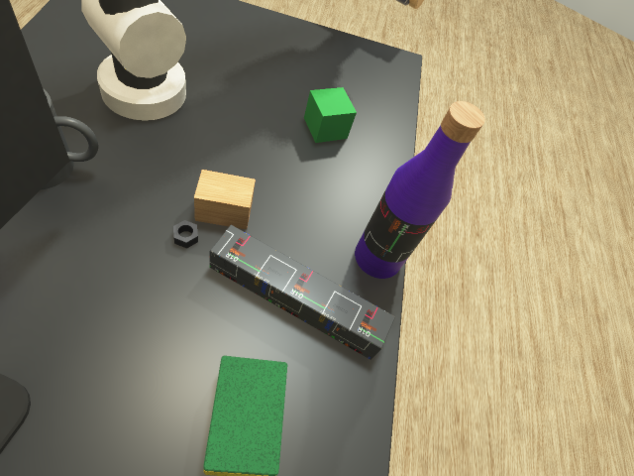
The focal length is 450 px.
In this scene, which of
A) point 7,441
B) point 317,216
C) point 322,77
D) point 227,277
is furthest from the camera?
point 322,77

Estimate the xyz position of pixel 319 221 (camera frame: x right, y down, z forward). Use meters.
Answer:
(0.003, -0.020, 0.565)

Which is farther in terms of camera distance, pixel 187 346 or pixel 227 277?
pixel 227 277

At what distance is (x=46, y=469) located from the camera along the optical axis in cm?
37.5

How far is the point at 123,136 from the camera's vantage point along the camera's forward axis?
57.5 cm

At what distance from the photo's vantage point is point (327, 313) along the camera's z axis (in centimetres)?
45.9

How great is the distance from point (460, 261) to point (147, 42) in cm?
117.3

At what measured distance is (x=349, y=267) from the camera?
1.766 feet

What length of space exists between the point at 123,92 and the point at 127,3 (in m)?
0.117

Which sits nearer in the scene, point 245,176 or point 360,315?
point 360,315

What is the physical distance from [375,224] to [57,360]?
0.334 metres

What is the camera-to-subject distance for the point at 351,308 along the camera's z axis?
46.7 cm

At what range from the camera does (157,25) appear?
0.503 meters

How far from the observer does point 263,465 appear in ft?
1.228

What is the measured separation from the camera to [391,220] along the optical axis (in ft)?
1.486

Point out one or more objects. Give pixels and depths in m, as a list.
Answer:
- block (224,199): 0.499 m
- bottle (417,194): 0.416 m
- box (301,292): 0.466 m
- cube (329,114): 0.599 m

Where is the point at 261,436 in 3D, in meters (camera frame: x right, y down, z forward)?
(-0.048, 0.169, 0.386)

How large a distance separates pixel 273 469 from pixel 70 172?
0.399 m
